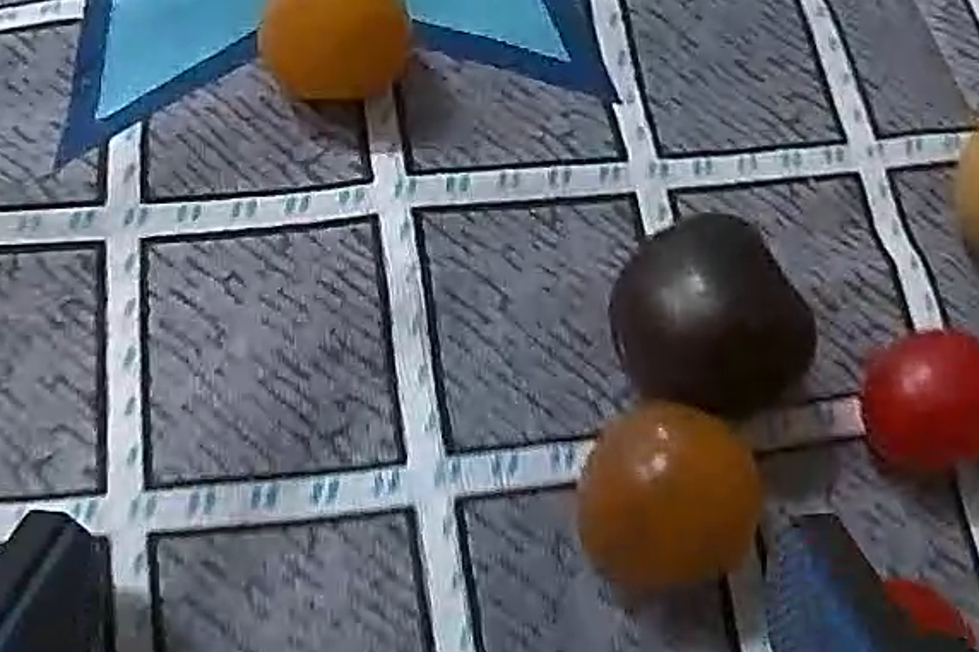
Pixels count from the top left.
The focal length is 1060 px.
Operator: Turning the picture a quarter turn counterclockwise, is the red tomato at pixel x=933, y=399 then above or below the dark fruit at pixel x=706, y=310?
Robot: Above
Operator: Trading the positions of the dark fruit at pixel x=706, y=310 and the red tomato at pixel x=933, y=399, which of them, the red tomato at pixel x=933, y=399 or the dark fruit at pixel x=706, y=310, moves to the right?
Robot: The dark fruit
